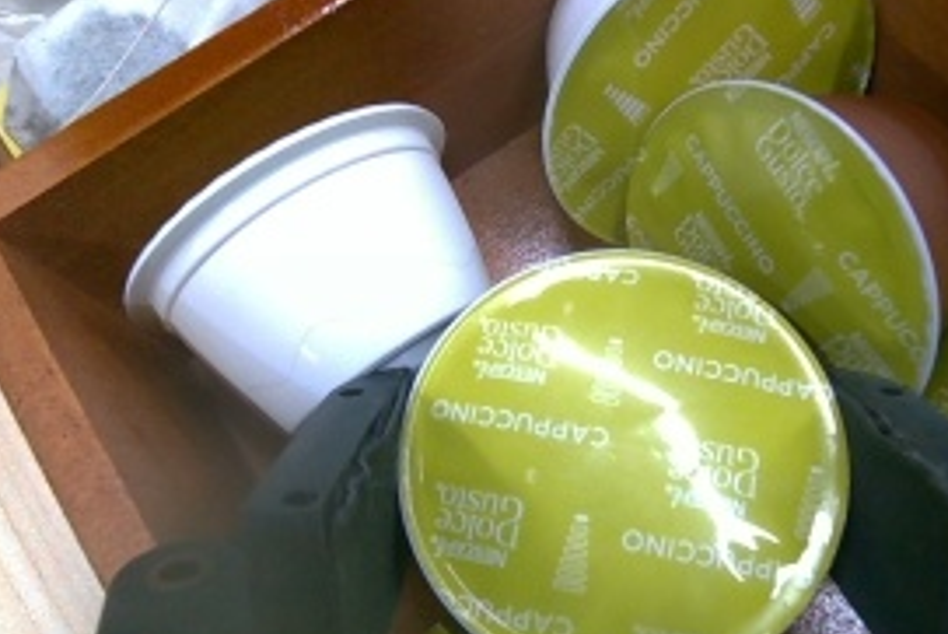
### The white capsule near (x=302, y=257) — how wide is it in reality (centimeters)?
about 2.9 centimeters

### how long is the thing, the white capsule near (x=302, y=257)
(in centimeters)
about 4.2 centimeters

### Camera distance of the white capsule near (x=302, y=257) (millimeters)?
about 95 millimeters

